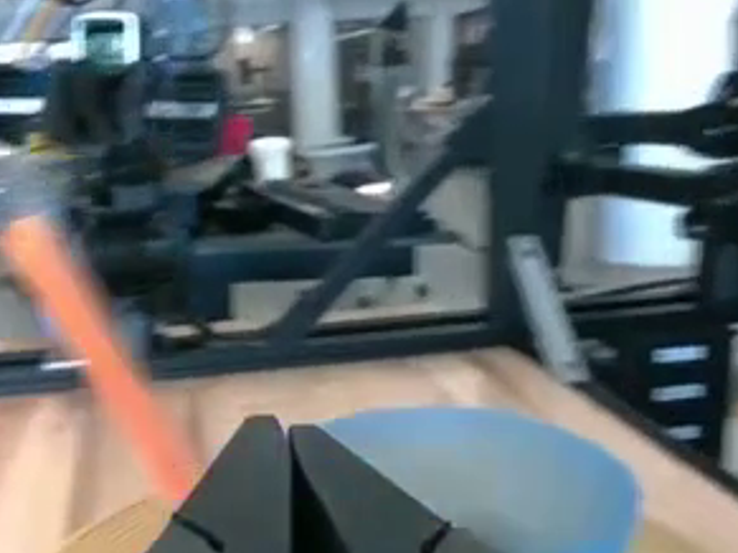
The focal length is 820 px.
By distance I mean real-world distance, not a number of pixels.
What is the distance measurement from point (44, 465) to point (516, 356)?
33.7 cm

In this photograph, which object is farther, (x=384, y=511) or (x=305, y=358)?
(x=305, y=358)

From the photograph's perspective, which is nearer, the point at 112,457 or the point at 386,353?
the point at 112,457

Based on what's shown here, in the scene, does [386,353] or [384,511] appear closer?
[384,511]

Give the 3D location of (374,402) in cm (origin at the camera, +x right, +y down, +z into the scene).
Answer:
(0.1, 8.2, 54.3)

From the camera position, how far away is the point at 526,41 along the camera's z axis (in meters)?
0.75

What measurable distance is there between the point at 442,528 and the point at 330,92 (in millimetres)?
3192

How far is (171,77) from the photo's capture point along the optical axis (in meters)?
0.56

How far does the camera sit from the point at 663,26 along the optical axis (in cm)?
342.4

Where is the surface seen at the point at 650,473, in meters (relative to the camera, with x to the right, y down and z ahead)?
(0.144, 0.103, 0.456)

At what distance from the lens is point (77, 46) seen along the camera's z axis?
0.53m

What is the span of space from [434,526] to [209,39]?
534 mm

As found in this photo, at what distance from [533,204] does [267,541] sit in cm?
71.8

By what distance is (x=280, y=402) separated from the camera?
0.54m

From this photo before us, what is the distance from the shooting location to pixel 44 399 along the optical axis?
548mm

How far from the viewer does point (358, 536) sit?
0.07 metres

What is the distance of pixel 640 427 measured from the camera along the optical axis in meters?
0.51

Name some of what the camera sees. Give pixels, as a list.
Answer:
- orange handle (87,333)
